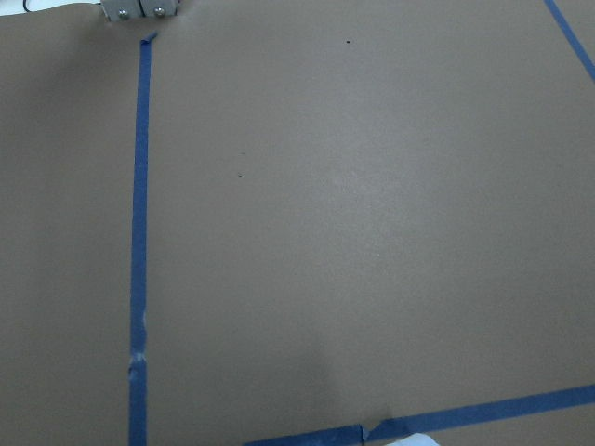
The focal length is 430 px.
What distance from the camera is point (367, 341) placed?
27.0 cm

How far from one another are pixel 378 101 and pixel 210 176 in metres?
0.157

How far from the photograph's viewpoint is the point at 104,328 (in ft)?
0.887

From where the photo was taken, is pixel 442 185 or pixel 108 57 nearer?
pixel 442 185

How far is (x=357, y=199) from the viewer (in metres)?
0.320

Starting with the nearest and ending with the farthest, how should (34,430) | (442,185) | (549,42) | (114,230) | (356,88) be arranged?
(34,430) → (114,230) → (442,185) → (356,88) → (549,42)

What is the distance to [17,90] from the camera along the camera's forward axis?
0.366 metres

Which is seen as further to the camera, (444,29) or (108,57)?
(444,29)

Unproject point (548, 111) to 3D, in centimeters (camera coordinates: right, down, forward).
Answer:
(21.2, -9.3, 36.5)

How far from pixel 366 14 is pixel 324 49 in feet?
0.218

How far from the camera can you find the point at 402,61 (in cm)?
39.1

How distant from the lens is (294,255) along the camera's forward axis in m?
0.297

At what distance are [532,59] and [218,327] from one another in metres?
0.364

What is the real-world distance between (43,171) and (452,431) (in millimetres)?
334

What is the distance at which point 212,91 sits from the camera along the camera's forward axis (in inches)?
14.52

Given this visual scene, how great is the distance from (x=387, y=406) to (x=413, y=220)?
5.07 inches

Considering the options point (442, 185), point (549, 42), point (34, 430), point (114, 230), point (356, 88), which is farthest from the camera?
point (549, 42)

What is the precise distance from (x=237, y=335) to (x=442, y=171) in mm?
197

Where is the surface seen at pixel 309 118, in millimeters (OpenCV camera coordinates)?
(9, -86, 357)

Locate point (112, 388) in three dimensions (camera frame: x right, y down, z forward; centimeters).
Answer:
(-11.0, 9.9, 25.3)

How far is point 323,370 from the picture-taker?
0.261 meters

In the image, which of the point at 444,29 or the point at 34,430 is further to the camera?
the point at 444,29

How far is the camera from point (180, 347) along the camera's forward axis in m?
0.266
